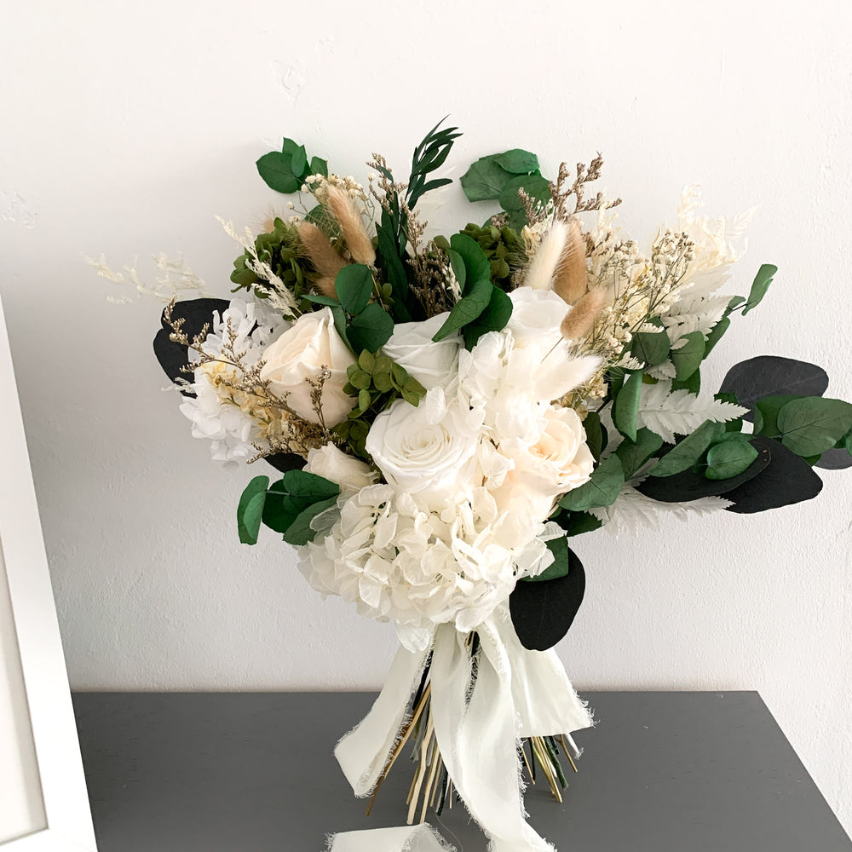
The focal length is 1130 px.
1. What depth does the camera see the dried limonium near (x=253, y=391) at in mm?
Around 602 mm.
2. What's the range from the camera to point (x=820, y=544) in mm?
The camera is 793 mm from point (x=820, y=544).
3. i need the depth for the white hydrangea near (x=419, y=561)
(in mm)
The white hydrangea near (x=419, y=561) sits about 580 mm away.
4. Which has more distance from the camera: point (x=181, y=112) or the bleached fern near (x=650, y=510)?
I'd go with point (x=181, y=112).
5. Depth estimate for the green foliage sprig near (x=374, y=396), please. (in mm)
That's 601 mm.
